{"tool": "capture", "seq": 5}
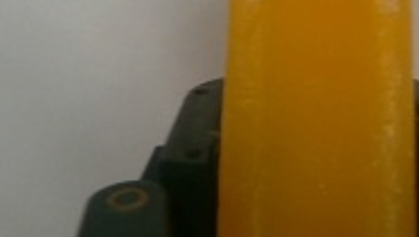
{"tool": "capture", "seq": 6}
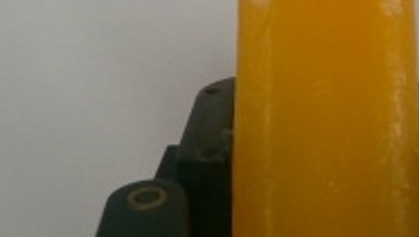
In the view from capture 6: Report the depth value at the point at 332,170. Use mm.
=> The point at 332,170 sits about 76 millimetres away.
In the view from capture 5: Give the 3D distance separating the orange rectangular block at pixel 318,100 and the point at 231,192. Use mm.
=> Just about 19 millimetres.
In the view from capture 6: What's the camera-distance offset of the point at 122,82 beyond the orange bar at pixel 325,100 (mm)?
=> About 131 millimetres.
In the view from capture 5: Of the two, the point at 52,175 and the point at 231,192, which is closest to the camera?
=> The point at 231,192 sits closer.
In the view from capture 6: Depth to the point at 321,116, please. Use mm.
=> That's 77 millimetres.
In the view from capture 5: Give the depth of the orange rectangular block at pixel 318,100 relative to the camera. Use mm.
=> Somewhere near 74 millimetres.
